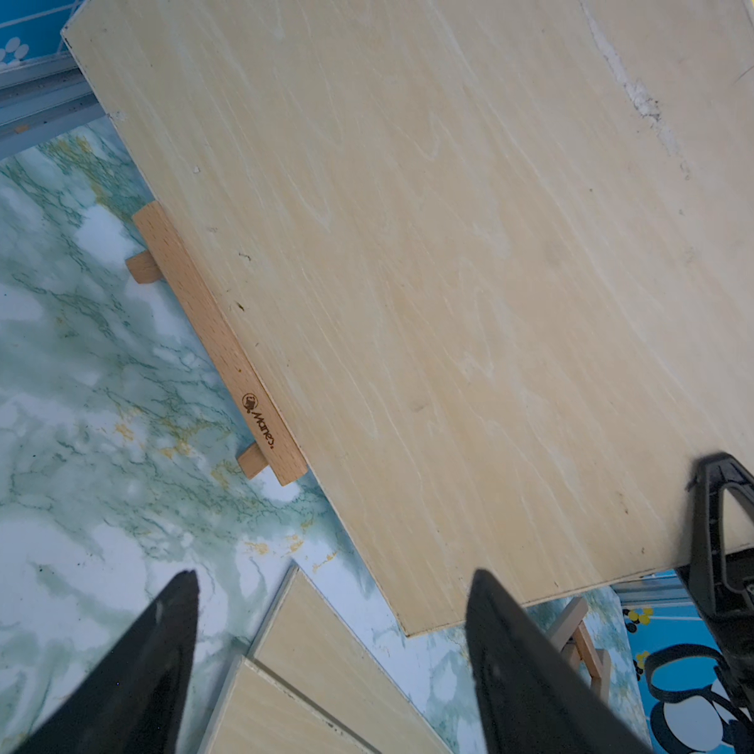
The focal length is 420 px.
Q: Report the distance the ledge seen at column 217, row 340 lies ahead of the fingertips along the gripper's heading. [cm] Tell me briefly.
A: 20.3 centimetres ahead.
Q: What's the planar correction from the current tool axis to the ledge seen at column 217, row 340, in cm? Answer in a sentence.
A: The gripper should go 7.4 centimetres to the left and 3.5 centimetres down.
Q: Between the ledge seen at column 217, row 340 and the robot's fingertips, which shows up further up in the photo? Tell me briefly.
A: The ledge seen at column 217, row 340 is further up in the photo.
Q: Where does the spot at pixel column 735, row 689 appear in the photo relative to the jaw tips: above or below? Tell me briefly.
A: In the photo, the spot at pixel column 735, row 689 is below the jaw tips.
